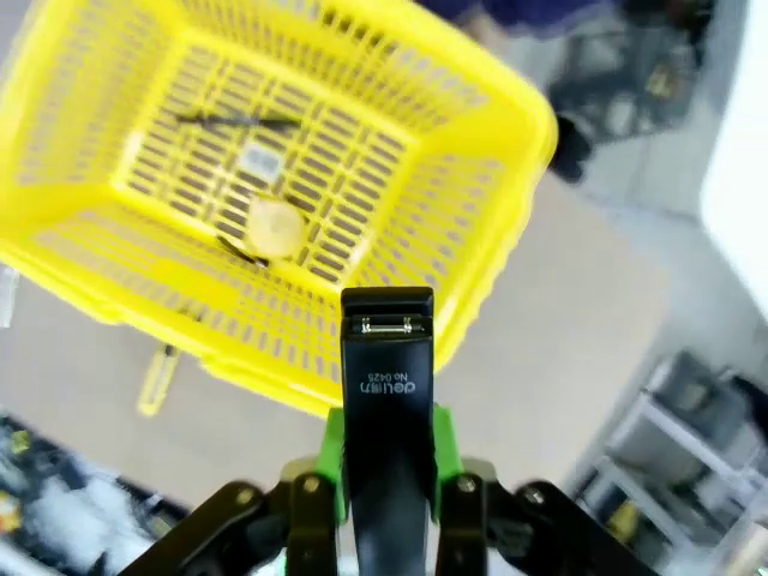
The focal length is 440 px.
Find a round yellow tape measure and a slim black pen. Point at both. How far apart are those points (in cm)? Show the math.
Round yellow tape measure: at (274, 227), depth ≈ 40.2 cm
Slim black pen: at (238, 120), depth ≈ 38.5 cm
Gap in the image plane ≈ 11.3 cm
Depth gap = 40.2 - 38.5 = 1.7 cm
Distance = √(gap in the image plane² + depth gap²) = √(11.3² + 1.7²) = 11.4 cm
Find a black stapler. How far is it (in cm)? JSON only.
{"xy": [387, 409], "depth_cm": 12.1}
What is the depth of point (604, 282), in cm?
52.6
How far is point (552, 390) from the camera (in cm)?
56.0
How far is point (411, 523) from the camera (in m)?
0.13
